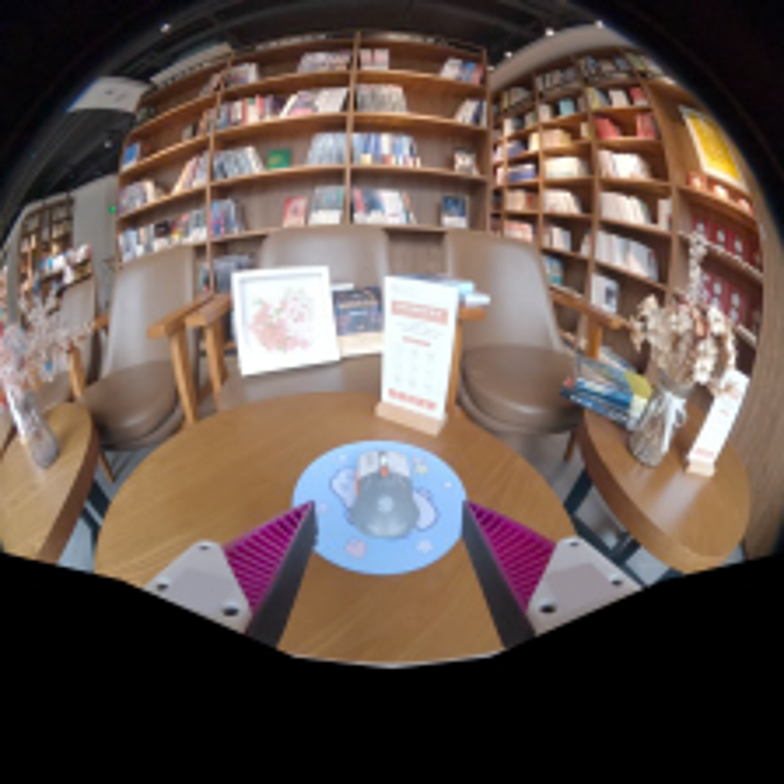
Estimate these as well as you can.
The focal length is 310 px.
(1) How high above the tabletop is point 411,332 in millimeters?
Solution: 144 millimetres
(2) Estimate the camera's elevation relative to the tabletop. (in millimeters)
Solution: 282 millimetres
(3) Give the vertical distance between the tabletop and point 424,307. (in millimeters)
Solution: 182 millimetres
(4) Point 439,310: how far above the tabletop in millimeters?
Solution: 182 millimetres
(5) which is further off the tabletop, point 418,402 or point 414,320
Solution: point 414,320
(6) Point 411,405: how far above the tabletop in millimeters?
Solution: 29 millimetres
